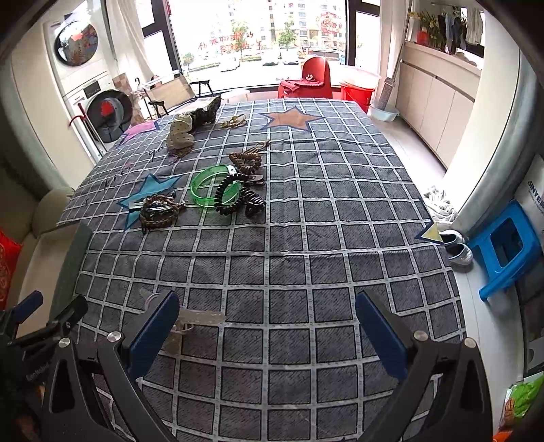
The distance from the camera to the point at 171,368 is 0.16 m.
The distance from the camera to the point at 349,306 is 0.18 m.
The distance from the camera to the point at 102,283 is 0.22 m.
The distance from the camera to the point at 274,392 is 0.14 m.
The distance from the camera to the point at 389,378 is 0.13 m.
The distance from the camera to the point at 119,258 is 0.24 m.
